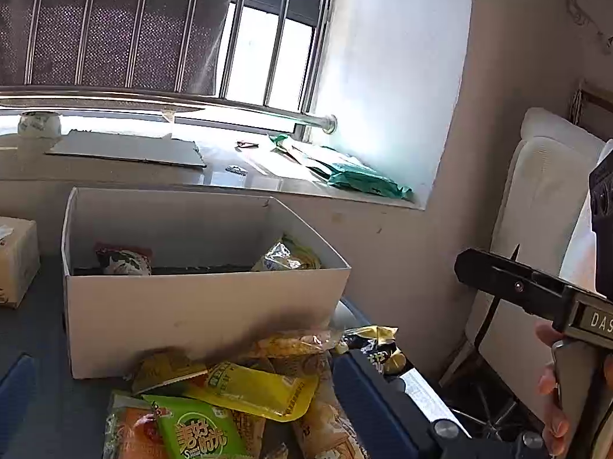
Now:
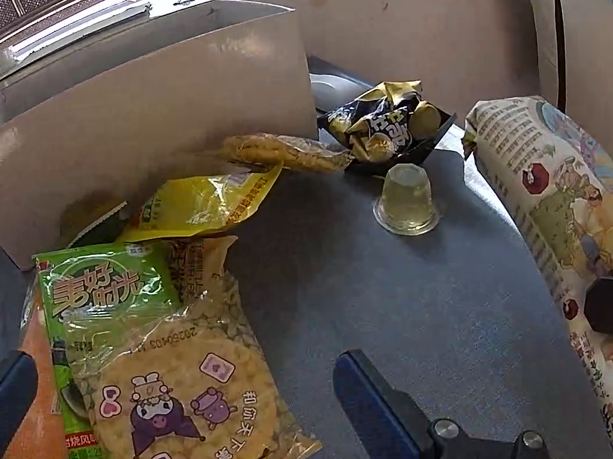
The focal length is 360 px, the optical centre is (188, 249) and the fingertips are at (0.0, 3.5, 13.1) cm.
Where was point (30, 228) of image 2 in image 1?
[110, 355]
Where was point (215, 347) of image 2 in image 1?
out of view
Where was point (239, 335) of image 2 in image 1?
out of view
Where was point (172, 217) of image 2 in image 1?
[240, 395]
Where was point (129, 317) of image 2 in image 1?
out of view
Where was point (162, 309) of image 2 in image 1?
[243, 458]
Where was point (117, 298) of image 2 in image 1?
[212, 445]
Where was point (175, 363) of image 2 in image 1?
out of view
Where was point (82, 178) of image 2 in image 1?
[171, 335]
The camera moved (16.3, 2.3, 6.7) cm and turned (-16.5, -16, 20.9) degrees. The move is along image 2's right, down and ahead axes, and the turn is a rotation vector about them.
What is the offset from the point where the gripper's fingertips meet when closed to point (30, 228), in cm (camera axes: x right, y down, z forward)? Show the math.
In image 1: (110, 355)
Lens distortion: small
Without the rotation = (110, 355) rotated by (16.5, 16, -20.9) degrees = (234, 251)
Shift in x = 234 - 30 = 204 px
Pixels from centre = 234 - 188 = 46 px
Depth = (focal length * move right - pixels from centre * move ahead) / shift = (360 * 16.3 - 46 * 6.7) / 204 = (5868 - 308.2) / 204 = 5559.8 / 204 = 27.3 cm
Right of the camera: about -12.8 cm
Down from the camera: about -1.7 cm
From the fingertips = (right, down, depth) - fingertips = (-12.8, -1.7, 27.3) - (0.0, 3.5, 13.1) = (-12.8, -5.2, 14.2) cm
Between the fingers? no
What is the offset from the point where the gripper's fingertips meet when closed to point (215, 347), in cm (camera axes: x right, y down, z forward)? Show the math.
In image 1: out of view, so can't triangulate
Estimated depth: about 14.4 cm
Right of the camera = (x - centre x) * depth / focal length = (215 - 188) * 14.4 / 360 = 1.1 cm
Down from the camera = (y - centre y) * depth / focal length = (347 - 249) * 14.4 / 360 = 3.9 cm
From the fingertips = (right, down, depth) - fingertips = (1.1, 3.9, 14.4) - (0.0, 3.5, 13.1) = (1.1, 0.4, 1.3) cm
Between the fingers? maybe
